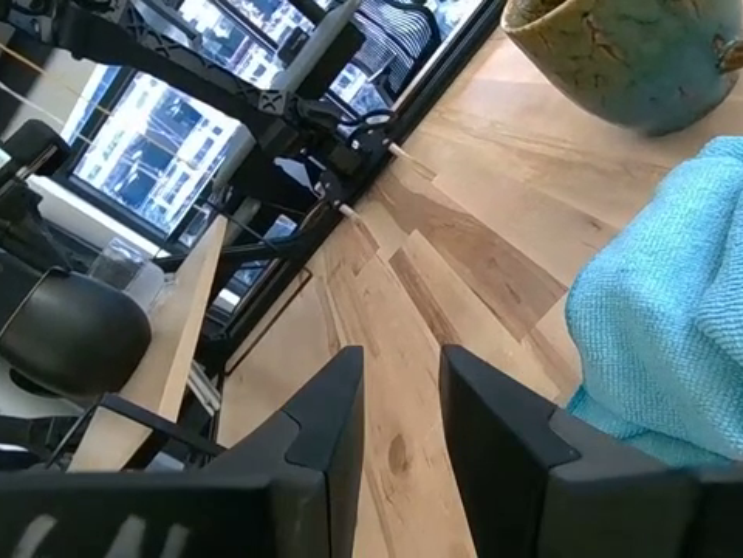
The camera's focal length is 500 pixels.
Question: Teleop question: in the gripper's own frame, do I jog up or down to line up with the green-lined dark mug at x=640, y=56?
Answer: up

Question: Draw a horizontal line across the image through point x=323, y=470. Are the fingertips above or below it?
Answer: above

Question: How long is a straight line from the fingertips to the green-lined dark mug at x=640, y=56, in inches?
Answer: about 9.2 in

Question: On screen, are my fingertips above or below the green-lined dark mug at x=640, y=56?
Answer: below

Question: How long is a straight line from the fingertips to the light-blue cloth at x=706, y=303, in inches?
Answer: about 4.8 in

